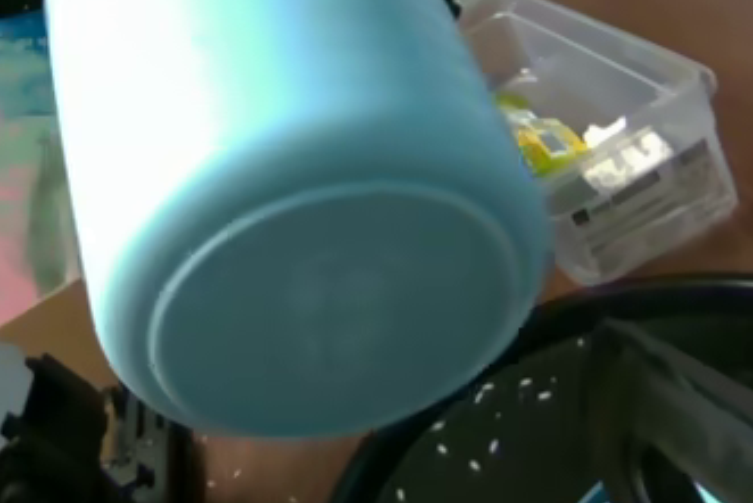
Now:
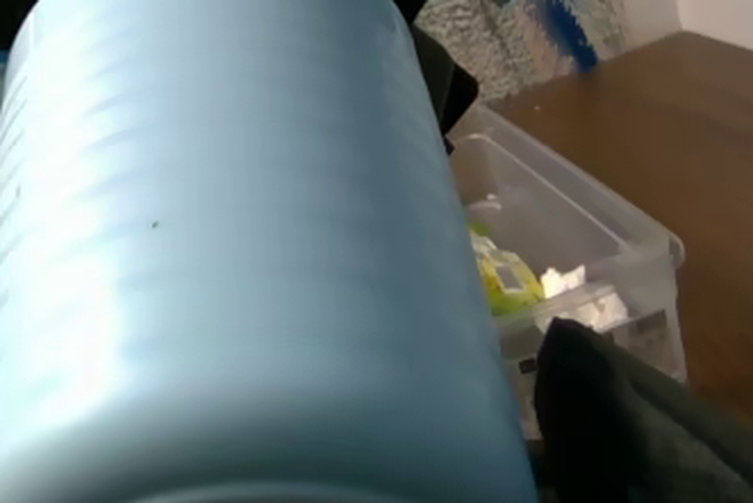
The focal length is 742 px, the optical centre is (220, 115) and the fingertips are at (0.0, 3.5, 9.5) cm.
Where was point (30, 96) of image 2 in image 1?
out of view
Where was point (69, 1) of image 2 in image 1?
out of view
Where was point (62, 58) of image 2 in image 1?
out of view
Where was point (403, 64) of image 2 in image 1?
out of view
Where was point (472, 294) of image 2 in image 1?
[469, 63]
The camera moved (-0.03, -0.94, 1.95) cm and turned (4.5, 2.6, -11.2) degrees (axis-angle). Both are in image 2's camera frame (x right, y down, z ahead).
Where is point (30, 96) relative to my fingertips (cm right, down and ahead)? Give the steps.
In image 1: out of view, so can't triangulate
Depth by eye ≈ 9.3 cm
Right of the camera = (x - centre x) * depth / focal length = (30 - 220) * 9.3 / 742 = -2.4 cm
Down from the camera = (y - centre y) * depth / focal length = (96 - 115) * 9.3 / 742 = -0.2 cm
Offset = (right, down, depth) - fingertips = (-2.4, -0.2, 9.3) - (0.0, 3.5, 9.5) = (-2.4, -3.7, -0.2) cm
Is that point where the fingertips would close? no
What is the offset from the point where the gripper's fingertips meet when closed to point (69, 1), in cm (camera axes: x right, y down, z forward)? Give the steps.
In image 1: out of view, so can't triangulate
Depth by eye ≈ 10.5 cm
Right of the camera = (x - centre x) * depth / focal length = (69 - 220) * 10.5 / 742 = -2.1 cm
Down from the camera = (y - centre y) * depth / focal length = (1 - 115) * 10.5 / 742 = -1.6 cm
Offset = (right, down, depth) - fingertips = (-2.1, -1.6, 10.5) - (0.0, 3.5, 9.5) = (-2.1, -5.1, 1.0) cm
Is that point where the fingertips would close? no
